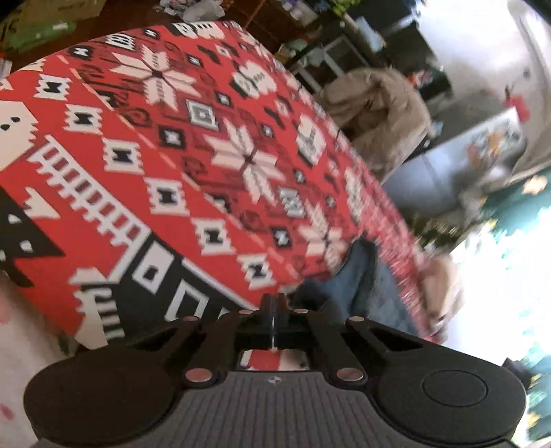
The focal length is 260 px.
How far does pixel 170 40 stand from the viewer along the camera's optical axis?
8.40 inches

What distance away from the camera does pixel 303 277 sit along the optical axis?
0.768 feet

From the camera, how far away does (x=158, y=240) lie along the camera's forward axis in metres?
0.142

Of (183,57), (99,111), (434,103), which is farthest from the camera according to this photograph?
(434,103)

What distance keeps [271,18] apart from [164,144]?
1674mm

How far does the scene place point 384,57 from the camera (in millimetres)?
1159

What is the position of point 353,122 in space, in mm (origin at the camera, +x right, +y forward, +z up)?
(381, 1108, 558)

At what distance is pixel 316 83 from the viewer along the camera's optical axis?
1.591 meters

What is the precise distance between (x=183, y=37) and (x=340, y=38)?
1669 millimetres

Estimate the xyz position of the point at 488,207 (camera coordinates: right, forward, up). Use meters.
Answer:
(1.277, 1.119, 0.179)

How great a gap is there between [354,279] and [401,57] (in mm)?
1917

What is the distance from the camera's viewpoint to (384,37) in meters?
1.141

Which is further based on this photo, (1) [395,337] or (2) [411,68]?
(2) [411,68]

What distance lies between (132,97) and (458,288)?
2.465ft

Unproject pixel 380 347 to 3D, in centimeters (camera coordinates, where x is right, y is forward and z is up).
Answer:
(3.1, 6.7, -3.3)

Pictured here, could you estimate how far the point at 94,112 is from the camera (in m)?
0.129

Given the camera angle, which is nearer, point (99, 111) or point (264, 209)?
point (99, 111)

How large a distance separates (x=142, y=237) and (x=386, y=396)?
140 millimetres

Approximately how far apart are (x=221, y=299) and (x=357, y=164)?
18.53 inches

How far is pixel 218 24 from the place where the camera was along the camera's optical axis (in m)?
0.318

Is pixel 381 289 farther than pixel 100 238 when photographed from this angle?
Yes

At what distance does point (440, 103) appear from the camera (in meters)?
1.529

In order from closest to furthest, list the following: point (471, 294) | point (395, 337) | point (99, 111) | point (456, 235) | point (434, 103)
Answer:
point (395, 337)
point (99, 111)
point (471, 294)
point (456, 235)
point (434, 103)
